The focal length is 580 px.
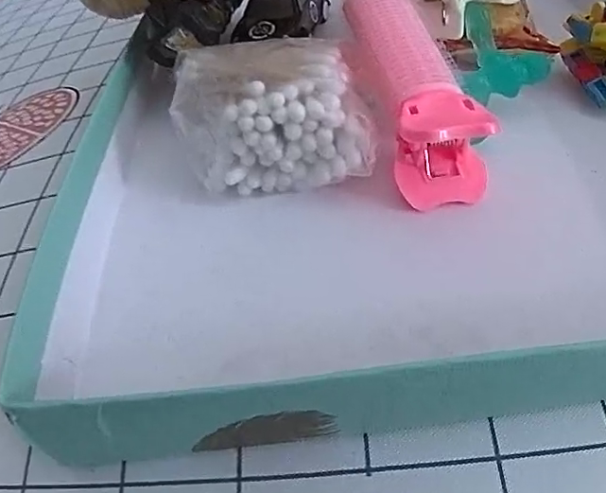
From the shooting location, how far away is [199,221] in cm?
18.4

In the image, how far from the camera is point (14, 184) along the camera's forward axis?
0.23m

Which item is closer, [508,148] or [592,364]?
[592,364]

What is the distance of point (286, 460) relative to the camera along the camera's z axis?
12.4cm

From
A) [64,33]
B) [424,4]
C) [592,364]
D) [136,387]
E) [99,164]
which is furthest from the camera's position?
[64,33]

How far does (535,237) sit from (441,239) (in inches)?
1.12

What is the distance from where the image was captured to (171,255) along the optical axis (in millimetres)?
174

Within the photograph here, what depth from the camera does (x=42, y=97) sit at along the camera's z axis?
0.926ft

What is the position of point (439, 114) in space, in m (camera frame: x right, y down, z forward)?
(0.037, -0.038, 0.159)

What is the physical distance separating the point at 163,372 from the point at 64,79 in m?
0.22

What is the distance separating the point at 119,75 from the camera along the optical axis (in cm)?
21.1

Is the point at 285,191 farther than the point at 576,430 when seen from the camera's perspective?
Yes

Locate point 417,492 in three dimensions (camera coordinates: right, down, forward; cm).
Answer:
(2.4, 5.2, 11.4)

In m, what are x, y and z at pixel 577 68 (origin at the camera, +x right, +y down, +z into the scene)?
(0.107, -0.078, 0.212)

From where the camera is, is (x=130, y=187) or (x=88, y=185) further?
(x=130, y=187)

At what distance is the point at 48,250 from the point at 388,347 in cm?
9.1

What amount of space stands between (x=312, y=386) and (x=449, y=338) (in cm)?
4.9

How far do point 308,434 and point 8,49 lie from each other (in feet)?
1.22

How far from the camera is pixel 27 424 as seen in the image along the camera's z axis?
0.11 meters

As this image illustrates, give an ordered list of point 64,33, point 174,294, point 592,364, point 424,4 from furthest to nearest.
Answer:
point 64,33
point 424,4
point 174,294
point 592,364

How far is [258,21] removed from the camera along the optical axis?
9.71 inches

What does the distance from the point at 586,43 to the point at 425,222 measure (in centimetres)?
11.1

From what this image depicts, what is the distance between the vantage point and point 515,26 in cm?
21.7
